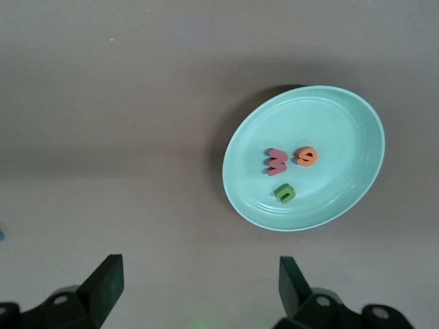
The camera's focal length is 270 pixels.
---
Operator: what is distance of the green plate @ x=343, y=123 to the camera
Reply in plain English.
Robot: The depth is 12.5 inches.
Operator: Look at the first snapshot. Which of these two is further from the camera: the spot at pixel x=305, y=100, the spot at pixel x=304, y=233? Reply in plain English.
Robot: Farther: the spot at pixel x=304, y=233
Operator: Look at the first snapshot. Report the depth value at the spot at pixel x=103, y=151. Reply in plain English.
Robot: The depth is 12.3 inches.
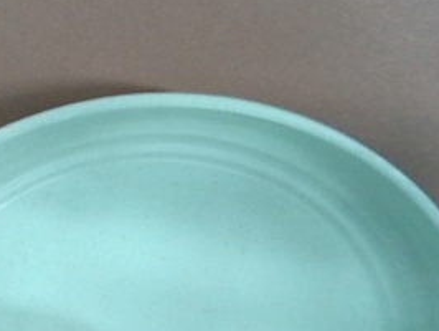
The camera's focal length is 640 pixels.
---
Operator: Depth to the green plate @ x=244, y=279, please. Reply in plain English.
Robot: The green plate @ x=244, y=279 sits about 7.5 inches away.
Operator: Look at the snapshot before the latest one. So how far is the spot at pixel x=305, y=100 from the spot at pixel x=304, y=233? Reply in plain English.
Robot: My estimate is 8.4 inches.
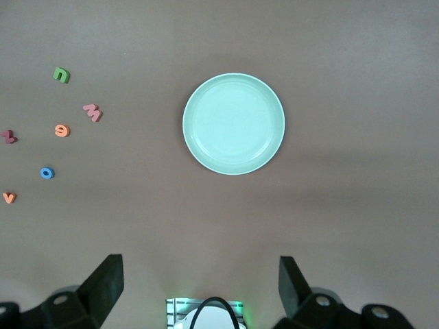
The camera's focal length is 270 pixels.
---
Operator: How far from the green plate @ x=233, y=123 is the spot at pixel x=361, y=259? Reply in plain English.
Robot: Somewhere around 17.5 inches.
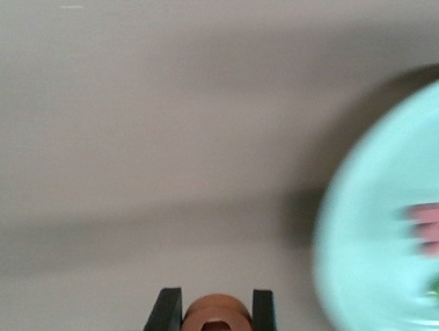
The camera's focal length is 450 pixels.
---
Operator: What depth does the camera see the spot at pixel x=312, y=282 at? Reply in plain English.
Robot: That's 10.9 inches.
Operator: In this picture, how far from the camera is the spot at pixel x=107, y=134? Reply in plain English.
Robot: It's roughly 9.3 inches from the lens.
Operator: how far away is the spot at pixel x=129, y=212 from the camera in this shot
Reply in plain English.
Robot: 10.0 inches from the camera.
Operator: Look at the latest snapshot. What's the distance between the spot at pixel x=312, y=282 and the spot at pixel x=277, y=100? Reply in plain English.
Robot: Roughly 4.6 inches in a straight line.
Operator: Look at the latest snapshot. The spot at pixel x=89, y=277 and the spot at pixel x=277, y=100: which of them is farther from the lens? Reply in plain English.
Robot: It's the spot at pixel x=89, y=277.
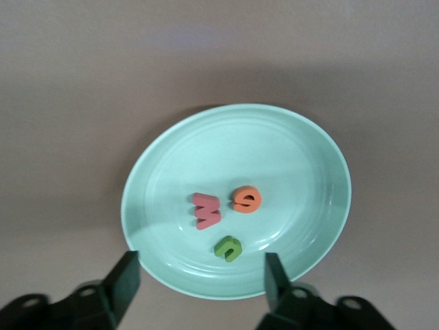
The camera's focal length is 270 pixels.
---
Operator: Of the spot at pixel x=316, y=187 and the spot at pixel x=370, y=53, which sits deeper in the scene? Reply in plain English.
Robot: The spot at pixel x=316, y=187 is further away.
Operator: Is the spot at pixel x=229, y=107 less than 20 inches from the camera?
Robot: Yes
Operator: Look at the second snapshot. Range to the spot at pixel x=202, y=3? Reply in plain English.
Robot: Looks like 6.8 inches.
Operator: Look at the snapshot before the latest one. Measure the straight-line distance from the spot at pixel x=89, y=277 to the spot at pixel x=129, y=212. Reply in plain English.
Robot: Close to 2.0 inches.
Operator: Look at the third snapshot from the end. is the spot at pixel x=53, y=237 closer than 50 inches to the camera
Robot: Yes
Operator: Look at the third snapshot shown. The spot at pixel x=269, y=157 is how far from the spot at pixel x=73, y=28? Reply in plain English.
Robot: The distance is about 17.6 inches.
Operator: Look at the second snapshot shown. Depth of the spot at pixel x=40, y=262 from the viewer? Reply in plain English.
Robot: Roughly 6.9 inches from the viewpoint.
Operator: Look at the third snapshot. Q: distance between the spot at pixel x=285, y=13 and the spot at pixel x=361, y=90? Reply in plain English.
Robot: roughly 8.2 inches
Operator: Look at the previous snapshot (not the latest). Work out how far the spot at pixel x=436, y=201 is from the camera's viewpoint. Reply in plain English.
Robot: Depth: 9.9 inches.
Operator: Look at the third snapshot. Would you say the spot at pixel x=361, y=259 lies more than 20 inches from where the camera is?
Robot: Yes
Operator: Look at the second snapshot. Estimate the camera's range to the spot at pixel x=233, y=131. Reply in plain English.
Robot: Approximately 6.6 inches.
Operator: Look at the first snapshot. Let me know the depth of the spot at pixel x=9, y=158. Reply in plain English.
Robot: 12.1 inches or so.
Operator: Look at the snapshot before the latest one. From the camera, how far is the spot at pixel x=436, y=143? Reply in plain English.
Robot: I'd estimate 9.3 inches.
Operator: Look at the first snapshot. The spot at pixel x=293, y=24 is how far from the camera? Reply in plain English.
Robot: Roughly 10.5 inches from the viewpoint.
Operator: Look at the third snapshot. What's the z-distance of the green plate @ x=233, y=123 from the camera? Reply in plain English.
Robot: Close to 21.0 inches.
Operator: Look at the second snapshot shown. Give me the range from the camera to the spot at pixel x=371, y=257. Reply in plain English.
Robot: Close to 7.5 inches.
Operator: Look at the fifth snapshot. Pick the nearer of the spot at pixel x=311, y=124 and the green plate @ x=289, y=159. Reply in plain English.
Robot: It looks like the spot at pixel x=311, y=124 is nearer.
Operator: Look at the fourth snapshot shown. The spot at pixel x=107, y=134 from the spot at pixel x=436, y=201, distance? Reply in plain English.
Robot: My estimate is 7.4 inches.
